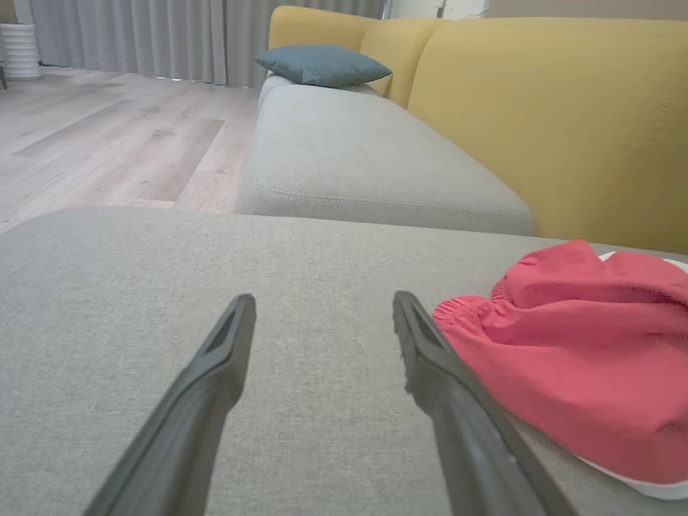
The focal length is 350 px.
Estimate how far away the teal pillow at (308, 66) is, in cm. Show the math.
True size ≈ 56.6 cm
Endpoints: (262, 66), (384, 66)
Apparent size = 384 - 262 = 122 px
Distance from the camera = focal length · true size / apparent size = 350 · 56.6 / 122 = 162.4 cm
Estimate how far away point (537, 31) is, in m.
0.783
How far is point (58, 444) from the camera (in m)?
0.173
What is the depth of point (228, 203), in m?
1.248
